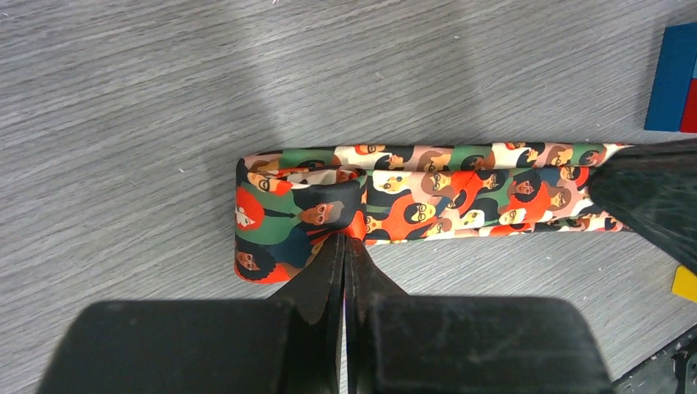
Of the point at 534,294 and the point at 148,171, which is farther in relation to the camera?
the point at 534,294

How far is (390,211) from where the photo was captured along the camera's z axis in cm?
16.7

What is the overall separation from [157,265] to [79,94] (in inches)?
2.83

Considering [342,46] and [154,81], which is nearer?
[154,81]

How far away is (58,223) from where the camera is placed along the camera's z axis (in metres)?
0.134

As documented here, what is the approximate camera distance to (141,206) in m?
0.143

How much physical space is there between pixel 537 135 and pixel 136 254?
0.216 meters

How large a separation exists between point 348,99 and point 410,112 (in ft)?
0.107

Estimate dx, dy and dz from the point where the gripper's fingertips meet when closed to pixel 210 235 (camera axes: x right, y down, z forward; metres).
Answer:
(-0.057, -0.002, 0.006)

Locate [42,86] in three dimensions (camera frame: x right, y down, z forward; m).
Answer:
(-0.106, -0.039, 0.122)

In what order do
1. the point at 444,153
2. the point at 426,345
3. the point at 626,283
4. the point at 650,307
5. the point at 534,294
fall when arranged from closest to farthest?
the point at 426,345 < the point at 444,153 < the point at 534,294 < the point at 626,283 < the point at 650,307

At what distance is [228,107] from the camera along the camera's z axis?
0.475 feet

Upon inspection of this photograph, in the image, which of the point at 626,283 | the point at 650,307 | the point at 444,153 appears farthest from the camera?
the point at 650,307

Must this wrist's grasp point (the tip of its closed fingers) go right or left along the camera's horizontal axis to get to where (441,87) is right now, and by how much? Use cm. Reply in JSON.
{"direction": "right", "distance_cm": 4.9}

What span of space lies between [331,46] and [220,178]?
74 millimetres

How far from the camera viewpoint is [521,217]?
0.201 metres

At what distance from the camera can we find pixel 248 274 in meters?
0.140

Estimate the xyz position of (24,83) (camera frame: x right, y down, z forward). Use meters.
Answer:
(-0.111, -0.039, 0.120)

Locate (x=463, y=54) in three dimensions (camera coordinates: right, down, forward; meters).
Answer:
(0.057, -0.071, 0.176)

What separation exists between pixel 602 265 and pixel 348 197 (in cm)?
23.2

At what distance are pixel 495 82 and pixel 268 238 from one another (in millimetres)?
142

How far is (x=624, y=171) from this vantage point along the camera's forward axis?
94 millimetres

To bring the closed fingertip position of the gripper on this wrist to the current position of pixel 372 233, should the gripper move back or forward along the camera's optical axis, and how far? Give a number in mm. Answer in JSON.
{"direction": "forward", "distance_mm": 19}

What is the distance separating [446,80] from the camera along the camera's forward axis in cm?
17.6

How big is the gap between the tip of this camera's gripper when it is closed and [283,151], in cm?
4.6

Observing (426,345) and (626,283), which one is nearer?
(426,345)

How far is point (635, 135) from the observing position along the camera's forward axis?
23.7cm
